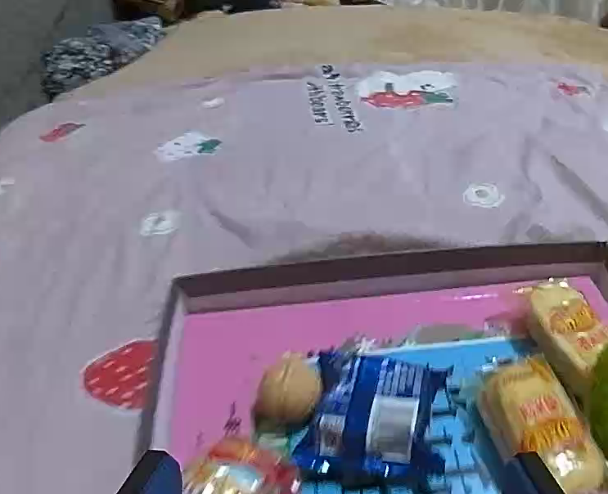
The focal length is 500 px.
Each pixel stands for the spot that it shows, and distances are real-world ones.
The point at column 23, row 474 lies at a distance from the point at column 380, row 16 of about 125.8 cm.
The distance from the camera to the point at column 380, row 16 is 120.3 cm.
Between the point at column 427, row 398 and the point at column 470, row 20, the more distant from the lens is the point at column 470, row 20.
